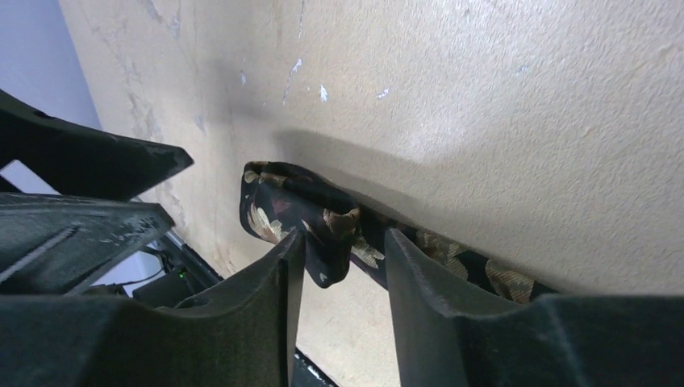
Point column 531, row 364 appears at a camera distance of 3.7 cm.
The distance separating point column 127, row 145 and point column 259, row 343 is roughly 18.1 cm.
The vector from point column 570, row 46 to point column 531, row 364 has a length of 9.5 cm.
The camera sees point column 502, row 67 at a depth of 11.1 cm.
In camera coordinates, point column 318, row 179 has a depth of 19.2 cm.
